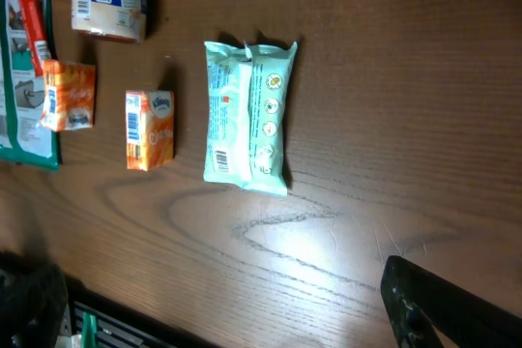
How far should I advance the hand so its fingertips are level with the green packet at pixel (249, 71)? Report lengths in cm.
19.5 centimetres from the fingertips.
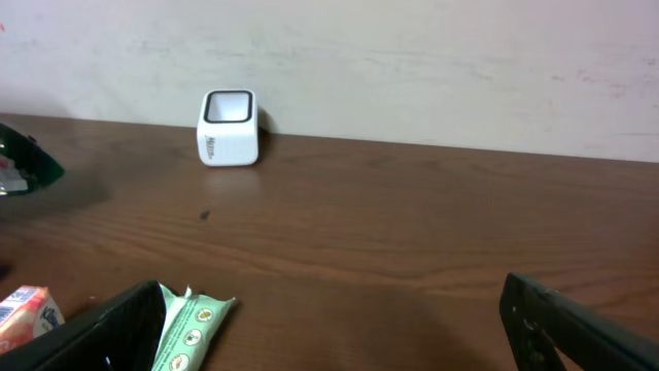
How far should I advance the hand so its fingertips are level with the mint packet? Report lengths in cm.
11.7 centimetres from the fingertips.
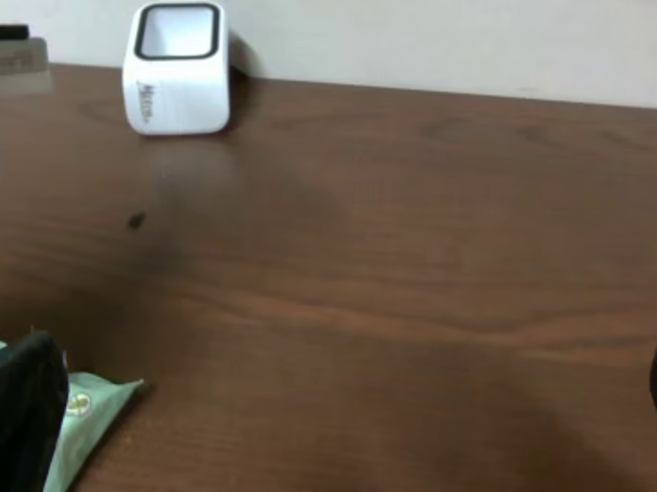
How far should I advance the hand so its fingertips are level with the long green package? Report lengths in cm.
12.0 centimetres from the fingertips.
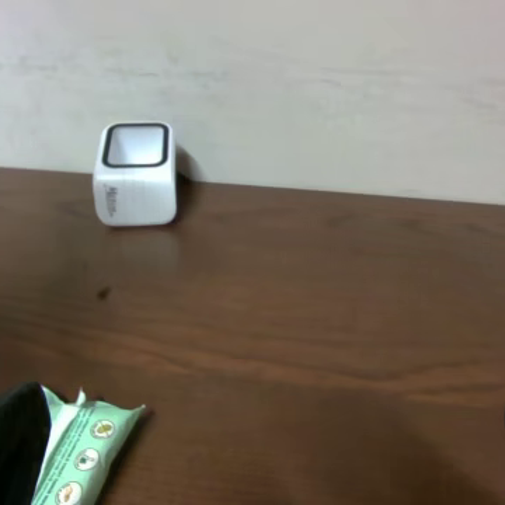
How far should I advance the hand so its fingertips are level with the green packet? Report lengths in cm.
11.4 centimetres from the fingertips.
